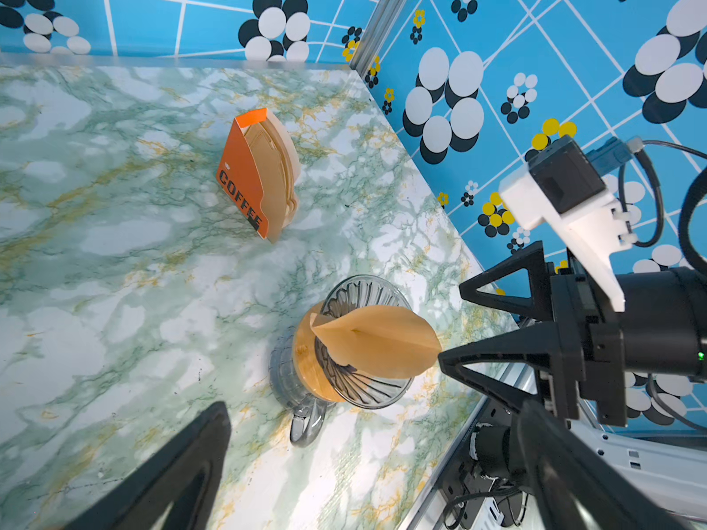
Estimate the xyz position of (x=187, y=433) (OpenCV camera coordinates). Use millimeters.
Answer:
(-42, 40, 82)

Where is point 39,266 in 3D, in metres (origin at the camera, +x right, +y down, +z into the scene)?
(-0.318, 0.000, 0.327)

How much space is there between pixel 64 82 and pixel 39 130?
0.256 feet

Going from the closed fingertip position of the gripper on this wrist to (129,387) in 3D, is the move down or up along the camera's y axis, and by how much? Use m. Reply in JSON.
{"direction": "down", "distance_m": 0.069}

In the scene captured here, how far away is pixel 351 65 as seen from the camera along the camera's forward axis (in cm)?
73.7

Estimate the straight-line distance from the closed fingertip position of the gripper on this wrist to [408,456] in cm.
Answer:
39.5

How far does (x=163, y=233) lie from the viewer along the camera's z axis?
0.389 m

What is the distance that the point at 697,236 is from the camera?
42.5 centimetres

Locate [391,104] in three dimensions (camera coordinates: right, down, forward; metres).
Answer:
(0.101, -0.386, 0.736)

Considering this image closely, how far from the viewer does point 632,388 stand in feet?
1.884

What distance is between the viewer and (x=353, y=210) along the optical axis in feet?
1.791

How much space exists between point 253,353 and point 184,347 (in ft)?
0.249

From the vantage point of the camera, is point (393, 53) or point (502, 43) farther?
point (393, 53)

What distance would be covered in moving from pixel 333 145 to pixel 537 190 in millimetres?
483

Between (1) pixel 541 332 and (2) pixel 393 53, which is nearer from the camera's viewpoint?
(1) pixel 541 332

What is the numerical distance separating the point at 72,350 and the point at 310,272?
10.43 inches

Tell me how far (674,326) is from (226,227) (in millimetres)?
453

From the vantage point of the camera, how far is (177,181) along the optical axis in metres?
0.419

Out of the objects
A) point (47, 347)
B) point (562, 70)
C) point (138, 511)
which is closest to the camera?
point (138, 511)

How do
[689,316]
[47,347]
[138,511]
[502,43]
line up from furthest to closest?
[502,43], [47,347], [689,316], [138,511]

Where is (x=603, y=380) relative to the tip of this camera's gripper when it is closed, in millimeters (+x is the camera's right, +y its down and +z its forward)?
(130, 14, 59)

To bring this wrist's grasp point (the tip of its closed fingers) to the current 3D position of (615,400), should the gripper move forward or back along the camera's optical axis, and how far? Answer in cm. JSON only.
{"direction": "forward", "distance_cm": 5.9}

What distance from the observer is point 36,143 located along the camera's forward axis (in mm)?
361

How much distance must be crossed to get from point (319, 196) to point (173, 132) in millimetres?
229

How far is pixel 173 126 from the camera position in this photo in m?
0.444

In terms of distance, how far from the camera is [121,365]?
12.94 inches
